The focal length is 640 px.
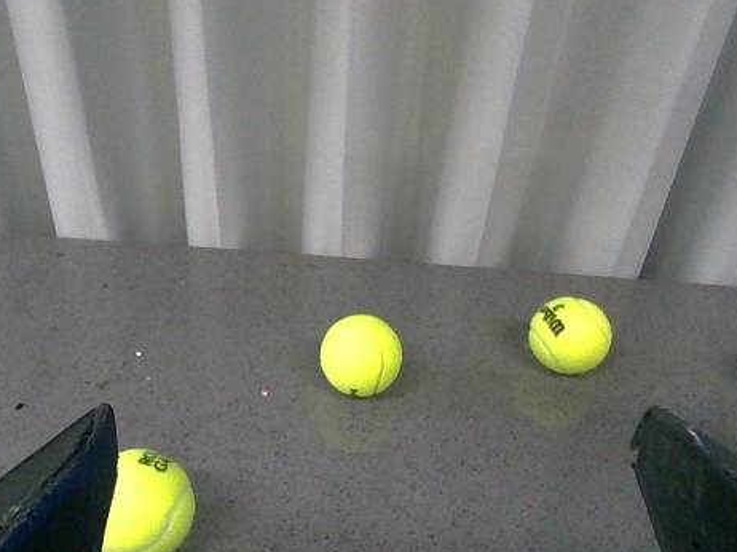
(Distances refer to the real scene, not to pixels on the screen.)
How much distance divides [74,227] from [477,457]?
53.8cm

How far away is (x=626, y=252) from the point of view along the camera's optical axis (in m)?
0.75

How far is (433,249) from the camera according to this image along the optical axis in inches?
29.69

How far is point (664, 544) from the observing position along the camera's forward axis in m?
0.10

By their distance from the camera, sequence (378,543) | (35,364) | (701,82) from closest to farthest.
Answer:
(378,543)
(35,364)
(701,82)

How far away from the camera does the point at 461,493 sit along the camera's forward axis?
1.480ft

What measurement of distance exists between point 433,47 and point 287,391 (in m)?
0.37

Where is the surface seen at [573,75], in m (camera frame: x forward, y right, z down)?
(0.669, 0.206, -0.202)

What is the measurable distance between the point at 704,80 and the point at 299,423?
20.30 inches

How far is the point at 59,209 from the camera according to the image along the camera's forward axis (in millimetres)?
725

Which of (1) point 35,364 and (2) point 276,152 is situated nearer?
(1) point 35,364

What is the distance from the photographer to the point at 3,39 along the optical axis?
63.5 centimetres

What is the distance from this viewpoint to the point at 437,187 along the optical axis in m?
0.72

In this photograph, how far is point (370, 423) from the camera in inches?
19.80

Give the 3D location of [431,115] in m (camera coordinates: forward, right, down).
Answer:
(0.686, 0.065, -0.169)

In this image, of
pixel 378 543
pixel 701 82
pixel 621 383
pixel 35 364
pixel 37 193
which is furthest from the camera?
pixel 37 193

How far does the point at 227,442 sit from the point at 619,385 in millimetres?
352

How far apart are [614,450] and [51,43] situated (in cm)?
63.3

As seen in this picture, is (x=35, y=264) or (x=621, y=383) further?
(x=35, y=264)

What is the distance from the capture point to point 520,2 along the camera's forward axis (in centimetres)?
61.4

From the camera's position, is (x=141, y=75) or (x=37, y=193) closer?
(x=141, y=75)

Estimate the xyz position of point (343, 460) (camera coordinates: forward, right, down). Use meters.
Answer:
(0.465, -0.019, 0.136)

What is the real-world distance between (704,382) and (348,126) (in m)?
0.42
